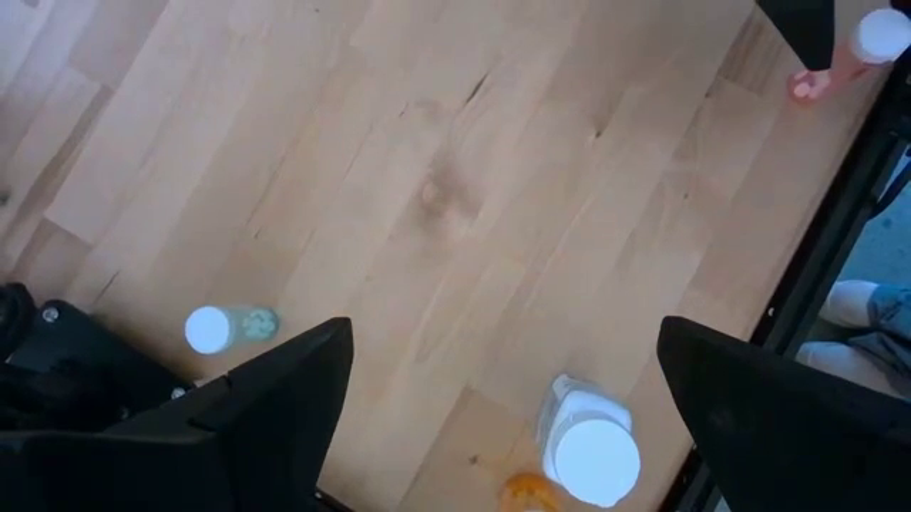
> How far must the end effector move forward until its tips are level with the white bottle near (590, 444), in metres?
0.075 m.
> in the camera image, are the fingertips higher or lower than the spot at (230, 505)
Higher.
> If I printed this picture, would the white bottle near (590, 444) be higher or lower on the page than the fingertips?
Lower.
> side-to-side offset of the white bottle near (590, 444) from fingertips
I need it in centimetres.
Right: 5.0 cm.
